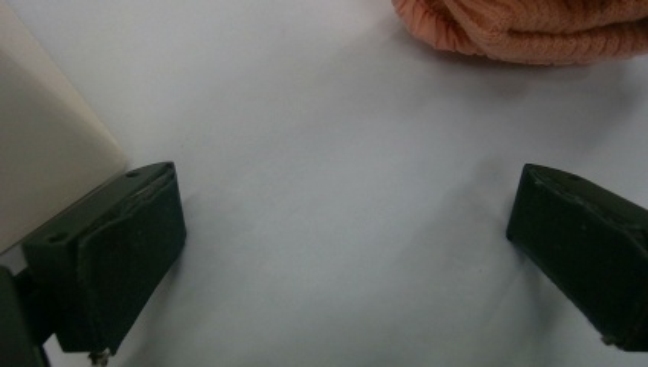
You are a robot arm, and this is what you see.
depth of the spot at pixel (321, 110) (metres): 0.115
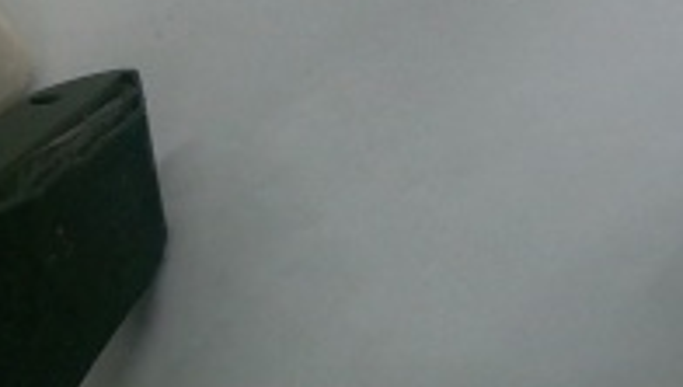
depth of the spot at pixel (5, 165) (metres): 0.070
